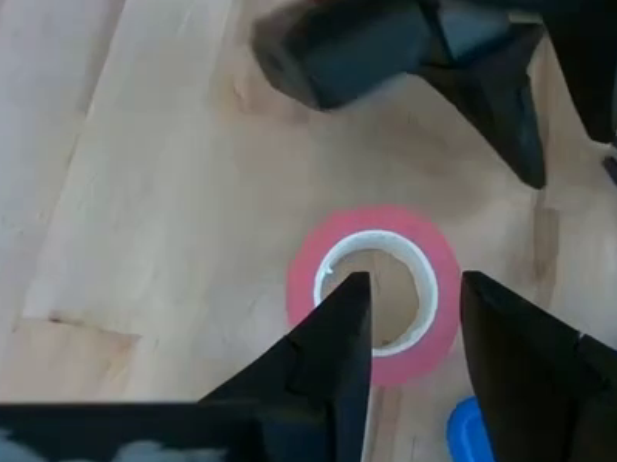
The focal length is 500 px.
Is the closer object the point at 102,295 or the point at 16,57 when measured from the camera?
the point at 102,295

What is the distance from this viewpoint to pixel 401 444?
7.25 inches

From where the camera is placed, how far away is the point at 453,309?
0.171m

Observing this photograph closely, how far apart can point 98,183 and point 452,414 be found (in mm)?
162

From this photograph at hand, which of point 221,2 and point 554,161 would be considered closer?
point 554,161

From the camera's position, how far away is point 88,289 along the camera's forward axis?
0.657ft

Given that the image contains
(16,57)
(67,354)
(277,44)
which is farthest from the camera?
(16,57)

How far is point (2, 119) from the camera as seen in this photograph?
0.216 m

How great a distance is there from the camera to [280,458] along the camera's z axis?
42mm

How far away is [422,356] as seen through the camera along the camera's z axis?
0.167 meters

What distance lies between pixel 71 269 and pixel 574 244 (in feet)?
0.651

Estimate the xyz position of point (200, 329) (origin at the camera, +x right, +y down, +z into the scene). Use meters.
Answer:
(-0.039, 0.037, 0.196)

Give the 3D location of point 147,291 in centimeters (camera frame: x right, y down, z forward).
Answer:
(-5.9, 2.2, 19.9)

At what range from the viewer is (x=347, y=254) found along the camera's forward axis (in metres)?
0.200

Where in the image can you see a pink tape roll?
(374, 294)

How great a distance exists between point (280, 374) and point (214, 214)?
14.4cm

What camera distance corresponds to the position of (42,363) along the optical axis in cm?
19.5

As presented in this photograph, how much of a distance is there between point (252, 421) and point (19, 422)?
17 millimetres
